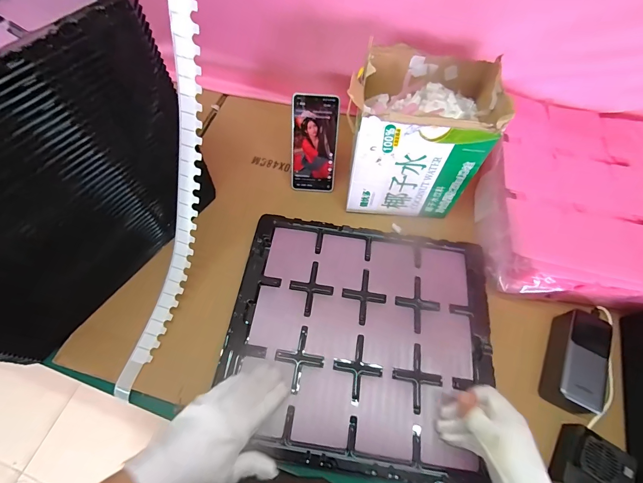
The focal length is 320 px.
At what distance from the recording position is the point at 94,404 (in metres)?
1.054

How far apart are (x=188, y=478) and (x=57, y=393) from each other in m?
1.062

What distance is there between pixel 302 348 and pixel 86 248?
0.327 metres

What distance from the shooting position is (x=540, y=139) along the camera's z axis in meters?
0.505

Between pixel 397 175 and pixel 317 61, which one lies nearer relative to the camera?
pixel 397 175

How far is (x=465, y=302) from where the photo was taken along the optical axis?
493 mm

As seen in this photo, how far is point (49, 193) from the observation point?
36.0cm

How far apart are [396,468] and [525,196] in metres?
0.393

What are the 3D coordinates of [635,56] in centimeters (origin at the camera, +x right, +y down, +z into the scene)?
(45.4, -26.7, 46.9)

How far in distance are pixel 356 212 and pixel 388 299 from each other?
0.567 feet

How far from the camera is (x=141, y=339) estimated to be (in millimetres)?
458

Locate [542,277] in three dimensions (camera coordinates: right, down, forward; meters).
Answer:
(0.311, 0.051, 0.456)

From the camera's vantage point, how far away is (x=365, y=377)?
0.441 meters

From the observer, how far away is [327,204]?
599mm

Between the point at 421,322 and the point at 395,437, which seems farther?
the point at 421,322

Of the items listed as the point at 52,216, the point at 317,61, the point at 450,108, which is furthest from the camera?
the point at 317,61

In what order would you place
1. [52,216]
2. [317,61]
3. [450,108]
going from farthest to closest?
[317,61] > [450,108] > [52,216]

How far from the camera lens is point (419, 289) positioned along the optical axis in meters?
0.502

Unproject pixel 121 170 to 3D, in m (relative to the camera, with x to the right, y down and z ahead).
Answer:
(-0.264, -0.094, 0.427)

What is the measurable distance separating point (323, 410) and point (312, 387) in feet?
0.103

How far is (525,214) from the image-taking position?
0.435m

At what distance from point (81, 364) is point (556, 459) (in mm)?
645
